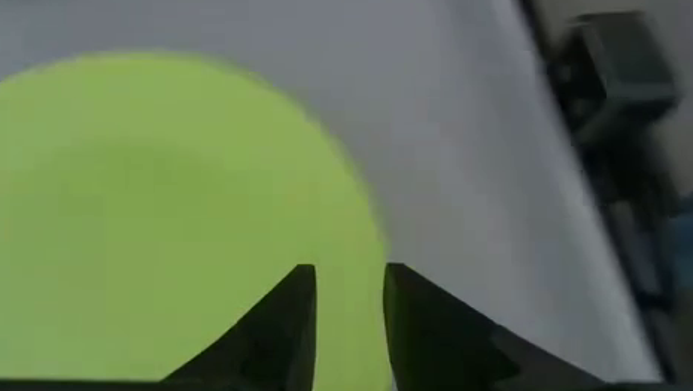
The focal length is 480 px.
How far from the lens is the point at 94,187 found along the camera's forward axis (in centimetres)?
23.3

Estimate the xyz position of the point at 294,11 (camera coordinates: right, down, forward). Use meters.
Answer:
(-0.033, -0.113, 0.297)

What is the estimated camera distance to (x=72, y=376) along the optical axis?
0.191 meters

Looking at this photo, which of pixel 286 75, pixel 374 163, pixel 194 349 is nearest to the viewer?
pixel 194 349

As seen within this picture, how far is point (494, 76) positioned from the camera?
0.857 ft

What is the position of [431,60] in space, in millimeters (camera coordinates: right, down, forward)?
(48, -77, 283)

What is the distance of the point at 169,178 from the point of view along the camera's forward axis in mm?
232

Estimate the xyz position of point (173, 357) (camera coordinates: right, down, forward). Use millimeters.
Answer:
(-75, 70, 200)

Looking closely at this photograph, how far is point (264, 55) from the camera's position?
28.1 centimetres

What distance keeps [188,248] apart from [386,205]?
0.099 metres

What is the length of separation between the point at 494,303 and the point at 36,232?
0.217 meters

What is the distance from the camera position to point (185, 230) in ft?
0.744

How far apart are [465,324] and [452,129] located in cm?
19.7

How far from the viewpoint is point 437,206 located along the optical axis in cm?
24.5

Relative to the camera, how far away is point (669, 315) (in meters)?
0.207

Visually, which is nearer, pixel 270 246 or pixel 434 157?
pixel 270 246

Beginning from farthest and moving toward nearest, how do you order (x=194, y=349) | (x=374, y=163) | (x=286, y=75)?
(x=286, y=75), (x=374, y=163), (x=194, y=349)

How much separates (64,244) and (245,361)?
198 millimetres

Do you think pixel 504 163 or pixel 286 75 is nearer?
pixel 504 163

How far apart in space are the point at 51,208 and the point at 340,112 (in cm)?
15.6

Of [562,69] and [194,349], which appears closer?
[194,349]

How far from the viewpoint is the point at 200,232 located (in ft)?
0.739
